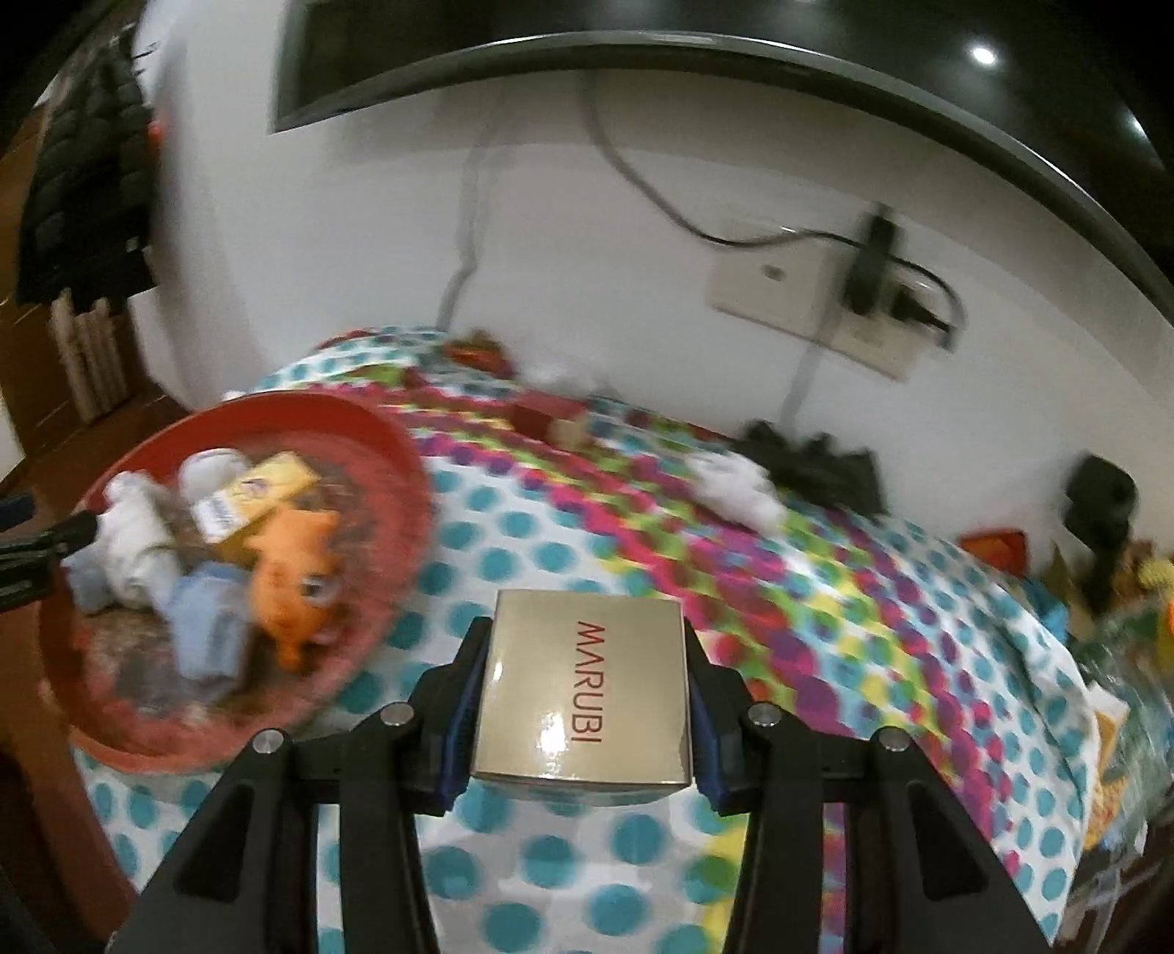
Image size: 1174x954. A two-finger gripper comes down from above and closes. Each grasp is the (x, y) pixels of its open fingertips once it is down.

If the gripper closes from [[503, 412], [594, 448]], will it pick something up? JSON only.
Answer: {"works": true}

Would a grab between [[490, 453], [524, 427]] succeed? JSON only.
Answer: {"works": false, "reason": "finger_hits_object"}

